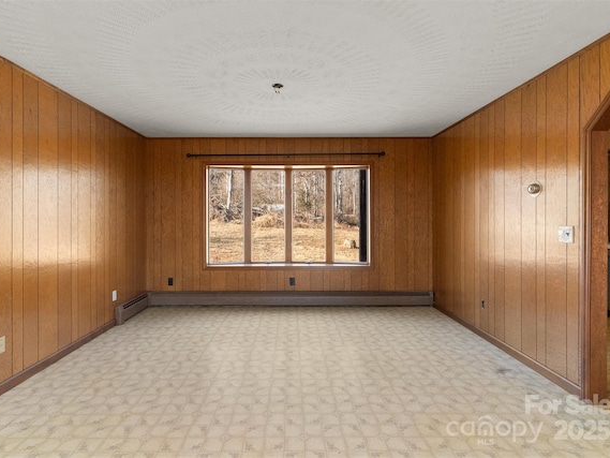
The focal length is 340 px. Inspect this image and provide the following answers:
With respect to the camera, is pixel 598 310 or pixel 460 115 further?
pixel 460 115

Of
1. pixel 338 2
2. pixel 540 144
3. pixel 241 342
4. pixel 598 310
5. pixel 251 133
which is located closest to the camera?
pixel 338 2

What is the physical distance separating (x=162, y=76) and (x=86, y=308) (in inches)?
96.7

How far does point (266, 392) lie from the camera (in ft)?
8.24

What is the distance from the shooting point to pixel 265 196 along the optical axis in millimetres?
5301

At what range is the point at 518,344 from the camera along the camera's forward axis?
3.18 meters

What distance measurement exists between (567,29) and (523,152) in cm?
112

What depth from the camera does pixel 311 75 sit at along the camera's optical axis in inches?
113

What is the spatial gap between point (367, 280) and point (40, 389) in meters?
3.98

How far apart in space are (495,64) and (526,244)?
1.52 meters

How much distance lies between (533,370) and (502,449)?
4.36 ft

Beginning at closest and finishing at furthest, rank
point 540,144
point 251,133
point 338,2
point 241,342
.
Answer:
point 338,2, point 540,144, point 241,342, point 251,133

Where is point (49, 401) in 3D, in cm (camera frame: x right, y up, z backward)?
(-178, -120, -233)

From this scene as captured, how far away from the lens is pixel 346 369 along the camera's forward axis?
115 inches

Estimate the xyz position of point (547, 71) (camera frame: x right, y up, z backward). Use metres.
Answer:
(1.92, 1.26, -2.81)

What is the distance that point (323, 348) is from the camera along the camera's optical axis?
3.42m

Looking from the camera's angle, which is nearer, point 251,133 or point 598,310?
point 598,310

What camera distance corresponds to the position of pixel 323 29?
2181 mm

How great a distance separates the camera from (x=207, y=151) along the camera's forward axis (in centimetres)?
509

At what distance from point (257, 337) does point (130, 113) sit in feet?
9.49

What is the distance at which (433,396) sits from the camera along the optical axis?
8.15ft

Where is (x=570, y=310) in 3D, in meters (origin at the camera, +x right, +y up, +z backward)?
(1.95, -0.60, -2.60)
